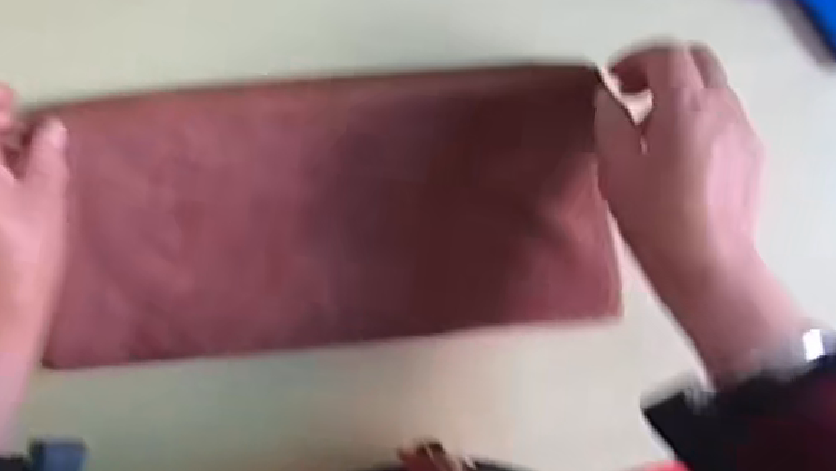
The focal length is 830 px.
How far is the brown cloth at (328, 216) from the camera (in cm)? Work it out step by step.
Edge pixels: (68, 239), (599, 189)
Real span ≈ 30.0 cm
Span in pixels = √((599 - 68)² + (239 - 189)²) = 533 px
Depth = focal length × real span / span in pixels = 830 × 30.0 / 533 = 46.7 cm
